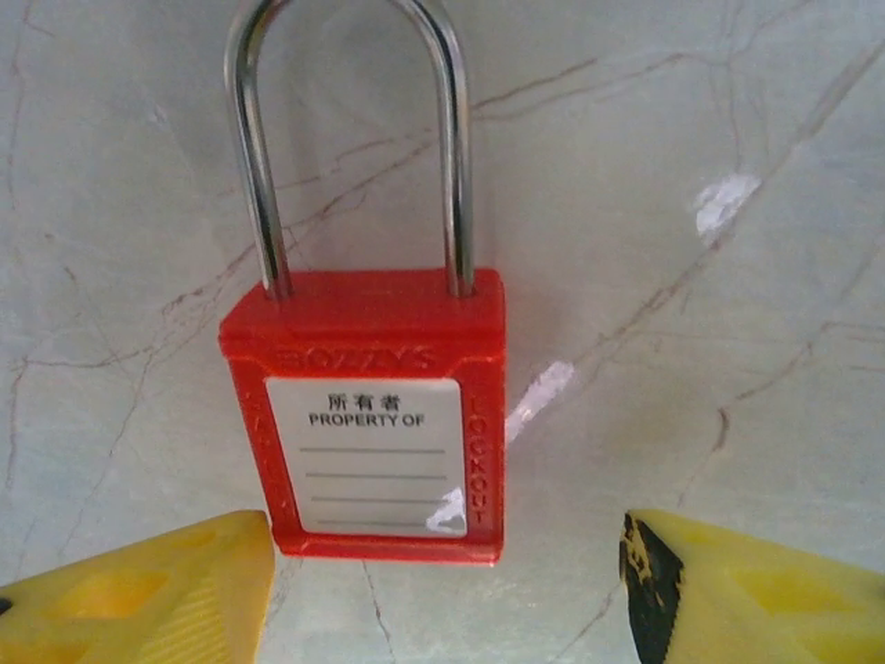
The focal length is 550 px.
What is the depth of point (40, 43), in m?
0.076
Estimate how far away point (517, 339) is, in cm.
9.1
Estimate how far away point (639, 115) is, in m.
0.073
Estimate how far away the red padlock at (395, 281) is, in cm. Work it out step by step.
Physical span ≈ 3.4 cm
Edges: (263, 280), (501, 282)
Span in pixels = √((501 - 263)² + (282 - 280)²) = 238 px
Distance = focal length × physical span / span in pixels = 550 × 3.4 / 238 = 7.9 cm
